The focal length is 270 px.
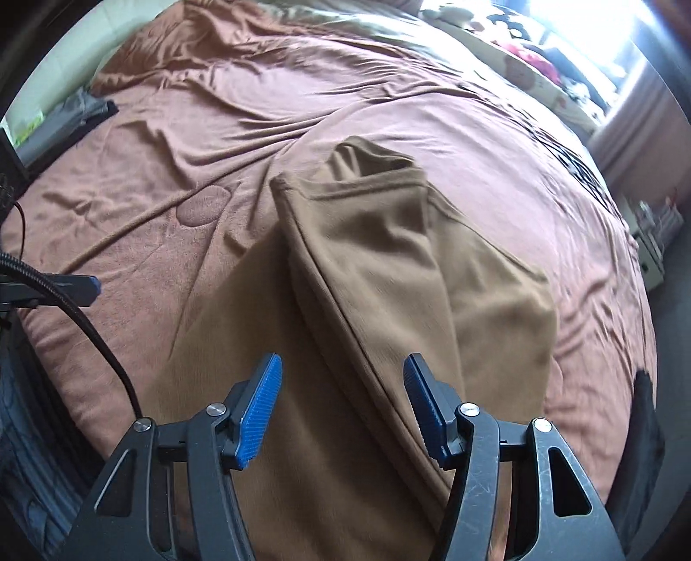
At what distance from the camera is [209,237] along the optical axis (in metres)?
0.221

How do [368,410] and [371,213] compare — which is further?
[371,213]

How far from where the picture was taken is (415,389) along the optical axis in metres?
0.098

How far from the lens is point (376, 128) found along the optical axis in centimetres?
35.3

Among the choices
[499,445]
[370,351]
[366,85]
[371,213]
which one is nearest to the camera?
[499,445]

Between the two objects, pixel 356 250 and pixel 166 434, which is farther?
pixel 356 250

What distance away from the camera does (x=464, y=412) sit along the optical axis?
2.88 inches

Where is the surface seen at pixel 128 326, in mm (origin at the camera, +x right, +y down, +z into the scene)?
(-174, 25, 171)

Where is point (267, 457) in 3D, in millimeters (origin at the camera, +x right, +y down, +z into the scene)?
(-49, 102, 148)

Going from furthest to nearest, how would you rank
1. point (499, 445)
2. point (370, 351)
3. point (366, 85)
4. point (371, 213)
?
1. point (366, 85)
2. point (371, 213)
3. point (370, 351)
4. point (499, 445)

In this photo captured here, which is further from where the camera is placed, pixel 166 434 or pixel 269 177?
pixel 269 177

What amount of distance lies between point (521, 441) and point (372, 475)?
121 mm

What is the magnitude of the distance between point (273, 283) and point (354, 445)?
0.406 feet

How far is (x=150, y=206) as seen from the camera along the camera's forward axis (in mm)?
219

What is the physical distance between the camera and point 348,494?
0.471ft

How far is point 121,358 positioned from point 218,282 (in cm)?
10.4

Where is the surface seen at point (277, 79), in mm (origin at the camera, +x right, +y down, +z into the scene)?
(-135, -424, 413)

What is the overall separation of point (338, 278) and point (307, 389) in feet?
0.240

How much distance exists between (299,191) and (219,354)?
5.03 inches

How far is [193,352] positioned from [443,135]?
17.73 inches

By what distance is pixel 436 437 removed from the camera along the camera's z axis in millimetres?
72

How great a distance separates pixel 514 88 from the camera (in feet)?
2.904

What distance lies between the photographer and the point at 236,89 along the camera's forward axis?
0.375 m
